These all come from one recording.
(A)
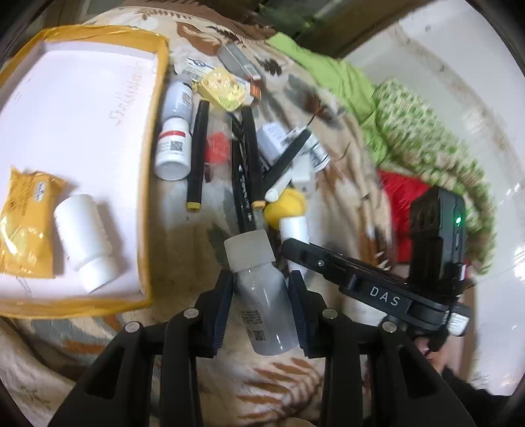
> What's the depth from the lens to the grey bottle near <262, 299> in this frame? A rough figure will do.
The depth is 0.11 metres.
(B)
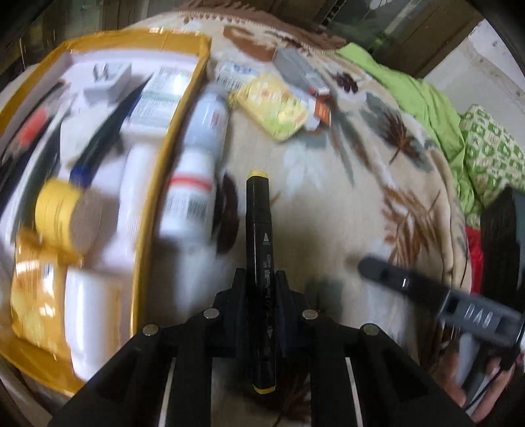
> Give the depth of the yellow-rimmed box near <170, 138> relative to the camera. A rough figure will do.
Maybe 0.10 metres.
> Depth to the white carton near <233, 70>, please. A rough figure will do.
About 0.16 metres.
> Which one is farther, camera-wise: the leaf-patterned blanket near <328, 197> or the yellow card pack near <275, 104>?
The leaf-patterned blanket is farther.
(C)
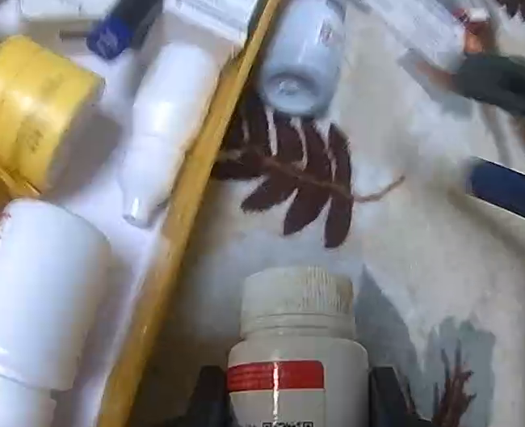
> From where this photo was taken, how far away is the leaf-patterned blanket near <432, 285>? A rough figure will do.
Looks like 0.22 metres.
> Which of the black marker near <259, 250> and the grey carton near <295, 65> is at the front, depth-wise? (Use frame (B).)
It's the black marker.
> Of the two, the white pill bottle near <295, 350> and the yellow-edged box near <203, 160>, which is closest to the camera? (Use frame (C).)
The white pill bottle is nearer.
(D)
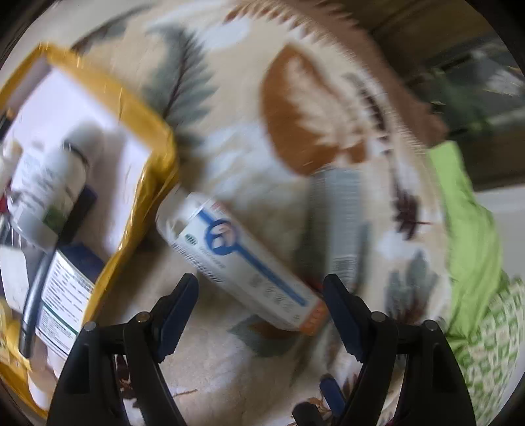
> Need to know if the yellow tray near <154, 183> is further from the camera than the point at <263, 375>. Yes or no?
No.
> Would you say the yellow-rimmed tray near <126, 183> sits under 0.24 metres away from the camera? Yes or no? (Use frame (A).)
Yes.
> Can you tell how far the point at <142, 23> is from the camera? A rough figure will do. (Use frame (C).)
It's roughly 0.15 metres from the lens.
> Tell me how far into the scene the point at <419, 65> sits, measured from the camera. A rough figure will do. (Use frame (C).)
It's roughly 0.28 metres from the lens.
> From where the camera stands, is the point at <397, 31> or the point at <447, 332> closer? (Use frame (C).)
It looks like the point at <447, 332> is nearer.
